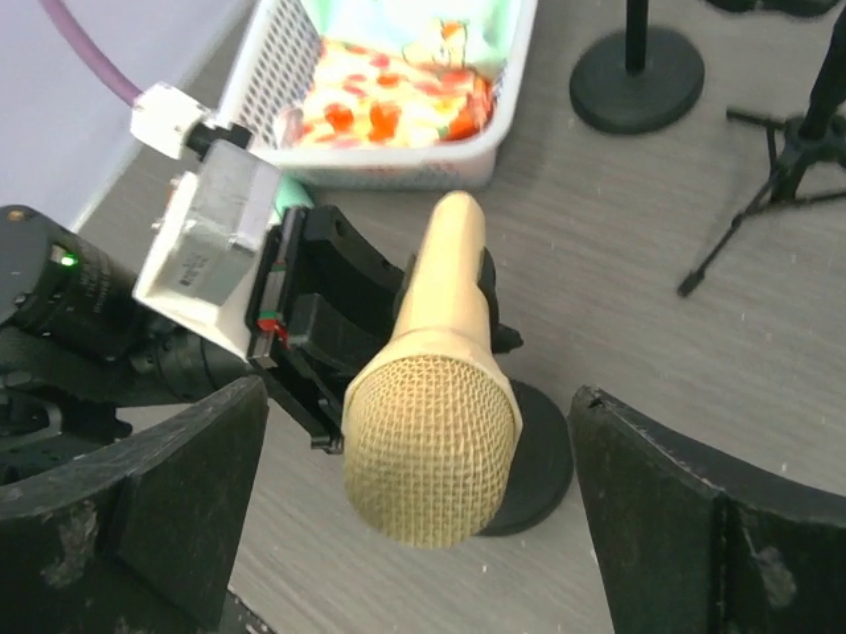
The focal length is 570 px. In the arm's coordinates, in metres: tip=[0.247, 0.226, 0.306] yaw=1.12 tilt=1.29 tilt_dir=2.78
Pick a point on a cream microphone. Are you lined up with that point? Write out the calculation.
Cream microphone: at (431, 423)
Where the gripper would land, going straight down: (415, 393)
Error right in the picture ≈ 0.007 m
Error up in the picture ≈ -0.010 m
Picture right, in the arm's axes = (cos(yaw), sin(yaw)) = (cos(1.12), sin(1.12)) = (0.436, 0.900)
Picture up, in the arm's axes = (-sin(yaw), cos(yaw)) = (-0.900, 0.436)
Move = error right × picture right + error up × picture up = 0.007 × (0.436, 0.900) + (-0.010) × (-0.900, 0.436) = (0.012, 0.002) m
Goal = tip + move = (0.247, 0.226) + (0.012, 0.002) = (0.259, 0.228) m
Length of the move = √(0.012² + 0.002²) = 0.012 m
Lined up (within 0.02 m)? 0.012 < 0.02, so yes
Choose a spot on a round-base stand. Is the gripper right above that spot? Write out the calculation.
Round-base stand: at (539, 478)
Where the gripper would land, going straight down: (415, 393)
Error right in the picture ≈ 0.001 m
Error up in the picture ≈ 0.014 m (measured parallel to the ground, though from here the point appears below the landing spot)
Picture right, in the arm's axes = (cos(yaw), sin(yaw)) = (cos(1.12), sin(1.12)) = (0.436, 0.900)
Picture up, in the arm's axes = (-sin(yaw), cos(yaw)) = (-0.900, 0.436)
Move = error right × picture right + error up × picture up = 0.001 × (0.436, 0.900) + 0.014 × (-0.900, 0.436) = (-0.012, 0.007) m
Goal = tip + move = (0.247, 0.226) + (-0.012, 0.007) = (0.235, 0.233) m
Length of the move = √((-0.012)² + 0.007²) = 0.014 m
Lined up (within 0.02 m)? 0.014 < 0.02, so yes
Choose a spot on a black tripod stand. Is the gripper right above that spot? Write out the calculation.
Black tripod stand: at (817, 145)
Where the gripper would land, going straight down: (415, 393)
Error right in the picture ≈ 0.193 m
Error up in the picture ≈ 0.196 m
Picture right, in the arm's axes = (cos(yaw), sin(yaw)) = (cos(1.12), sin(1.12)) = (0.436, 0.900)
Picture up, in the arm's axes = (-sin(yaw), cos(yaw)) = (-0.900, 0.436)
Move = error right × picture right + error up × picture up = 0.193 × (0.436, 0.900) + 0.196 × (-0.900, 0.436) = (-0.092, 0.259) m
Goal = tip + move = (0.247, 0.226) + (-0.092, 0.259) = (0.155, 0.485) m
Length of the move = √((-0.092)² + 0.259²) = 0.275 m
Lined up (within 0.02 m)? 0.275 ≥ 0.02, so no
